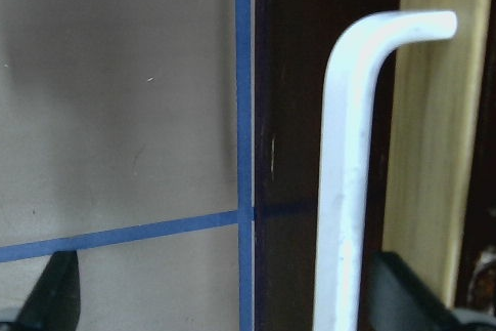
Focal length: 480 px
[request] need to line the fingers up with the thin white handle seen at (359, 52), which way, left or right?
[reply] right
